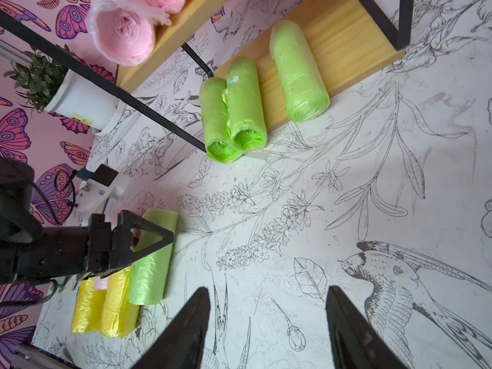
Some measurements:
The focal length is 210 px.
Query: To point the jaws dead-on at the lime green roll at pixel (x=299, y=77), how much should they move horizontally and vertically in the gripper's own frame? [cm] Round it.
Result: 4 to the right / 8 up
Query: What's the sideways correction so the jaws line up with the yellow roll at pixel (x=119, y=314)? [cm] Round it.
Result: 23 to the left
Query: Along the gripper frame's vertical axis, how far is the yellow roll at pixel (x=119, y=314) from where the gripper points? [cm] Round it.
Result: 23 down
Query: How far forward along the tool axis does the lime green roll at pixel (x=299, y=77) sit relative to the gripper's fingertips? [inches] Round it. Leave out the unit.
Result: 9
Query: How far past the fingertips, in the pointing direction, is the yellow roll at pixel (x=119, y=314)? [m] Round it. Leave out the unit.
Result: 0.14
